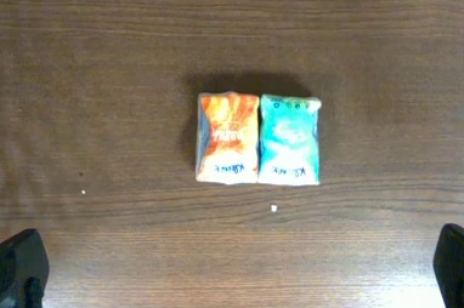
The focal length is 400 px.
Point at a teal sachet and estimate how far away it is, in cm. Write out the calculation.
Position in the image: (290, 138)
Opposite edges: (289, 185), (290, 97)
Size in pixels = √((290 − 289)² + (185 − 97)²) = 88 px
True size ≈ 7.3 cm
Depth = focal length × true size / size in pixels = 400 × 7.3 / 88 = 33.2 cm
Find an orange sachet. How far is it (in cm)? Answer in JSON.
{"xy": [228, 137], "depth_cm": 32.8}
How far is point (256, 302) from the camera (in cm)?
36.5
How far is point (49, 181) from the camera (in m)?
0.353
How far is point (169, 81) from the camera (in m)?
0.352
